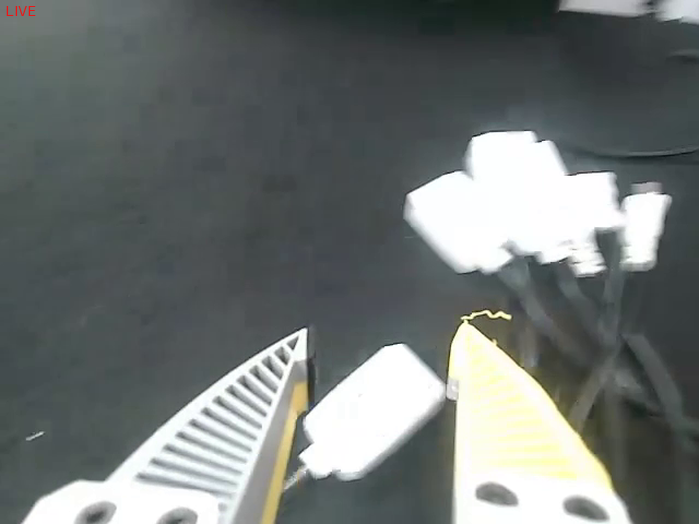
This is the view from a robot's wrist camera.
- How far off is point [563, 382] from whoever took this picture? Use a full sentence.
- The depth of point [563, 382] is 0.220 metres.
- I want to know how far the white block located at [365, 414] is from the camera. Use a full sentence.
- The distance between the lens and the white block located at [365, 414] is 0.193 metres.
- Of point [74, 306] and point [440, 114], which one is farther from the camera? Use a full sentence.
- Of the pair point [440, 114] and point [74, 306], the one farther out is point [440, 114].
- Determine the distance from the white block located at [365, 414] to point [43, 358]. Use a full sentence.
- Point [43, 358] lies at a distance from the white block located at [365, 414] of about 0.147 metres.
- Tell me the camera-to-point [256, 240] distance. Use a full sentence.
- Seen from the camera, point [256, 240] lies at a depth of 0.260 metres.
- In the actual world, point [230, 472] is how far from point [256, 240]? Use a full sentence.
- From point [230, 472] to point [256, 240] it is 0.185 metres.
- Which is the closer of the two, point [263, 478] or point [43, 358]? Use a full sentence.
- Of the two, point [263, 478] and point [43, 358], the one nearest the camera is point [263, 478].
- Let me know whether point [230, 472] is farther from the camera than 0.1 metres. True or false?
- false
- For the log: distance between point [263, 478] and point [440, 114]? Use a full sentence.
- The distance of point [263, 478] from point [440, 114] is about 0.272 metres.
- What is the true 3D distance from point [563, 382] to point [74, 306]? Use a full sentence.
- A string stretched from point [563, 382] to point [74, 306] would measure 0.228 metres.
